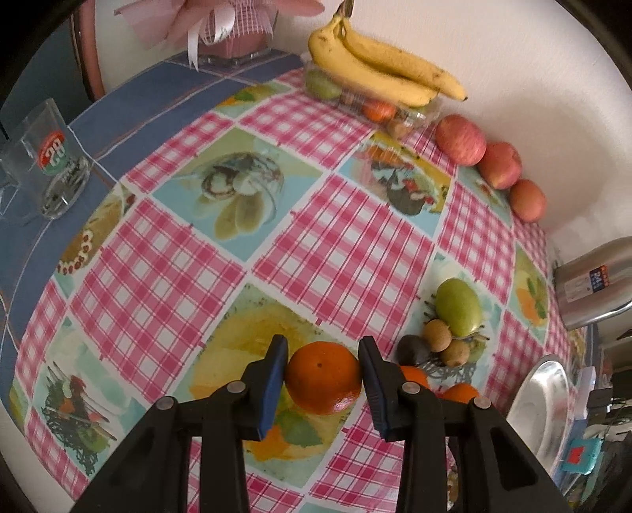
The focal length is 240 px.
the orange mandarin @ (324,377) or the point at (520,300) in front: The orange mandarin @ (324,377).
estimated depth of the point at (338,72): 20.4 centimeters.
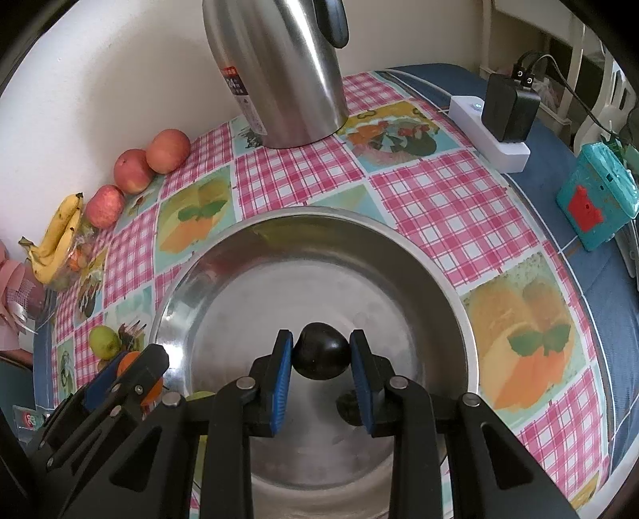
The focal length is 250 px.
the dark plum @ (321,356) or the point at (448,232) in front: The dark plum @ (321,356).
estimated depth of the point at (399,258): 15.0 centimeters.
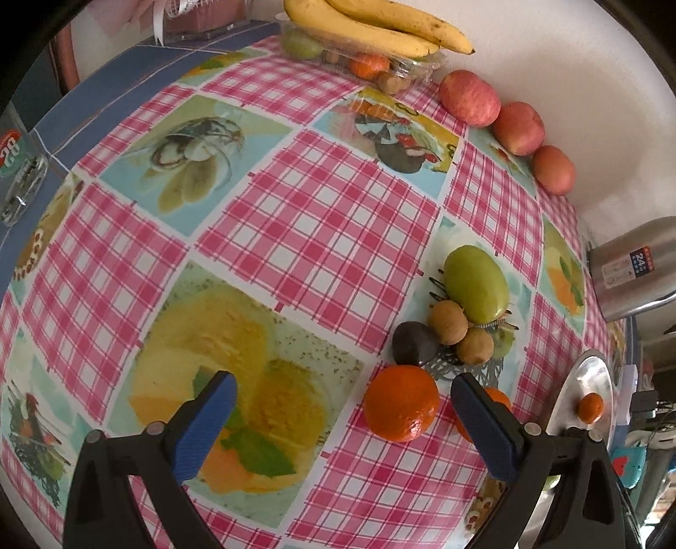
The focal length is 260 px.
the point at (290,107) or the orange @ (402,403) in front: The orange @ (402,403).
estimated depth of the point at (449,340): 14.0 centimeters.
